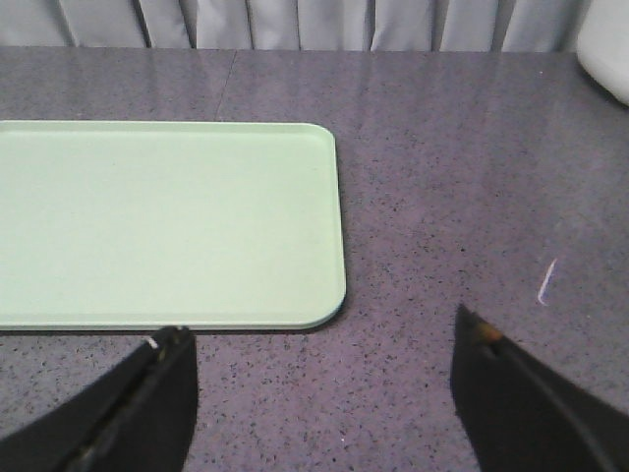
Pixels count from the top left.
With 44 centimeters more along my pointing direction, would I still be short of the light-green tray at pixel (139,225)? no
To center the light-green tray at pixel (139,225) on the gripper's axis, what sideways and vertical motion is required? left by 14.9 centimeters / down by 7.2 centimeters
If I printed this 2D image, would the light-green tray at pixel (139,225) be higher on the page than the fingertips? yes
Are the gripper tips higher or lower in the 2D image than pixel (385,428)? higher
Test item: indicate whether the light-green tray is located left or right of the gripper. left
